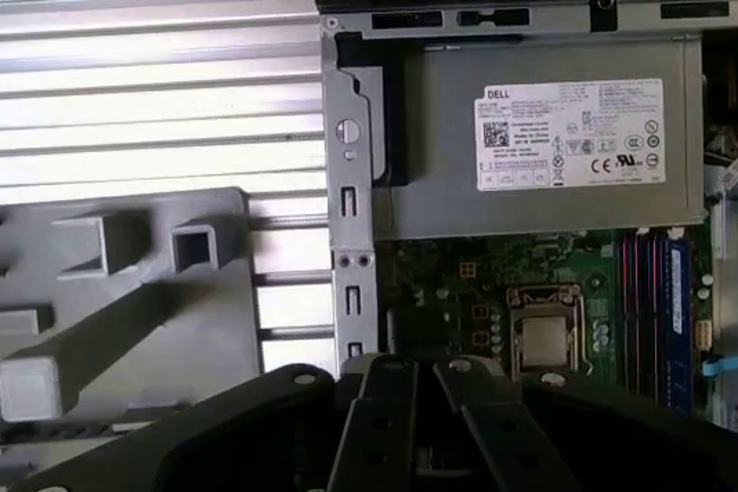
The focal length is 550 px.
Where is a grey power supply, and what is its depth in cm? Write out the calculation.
Location: (552, 138)
Edge pixels: (407, 142), (700, 130)
Apparent size = √((700 - 407)² + (142 - 130)²) = 293 px
Physical size ≈ 12.0 cm
Depth = focal length · physical size / apparent size = 550 · 12.0 / 293 = 22.5 cm
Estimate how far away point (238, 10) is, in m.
0.371
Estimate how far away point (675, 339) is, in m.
0.353
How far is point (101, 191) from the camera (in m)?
0.379
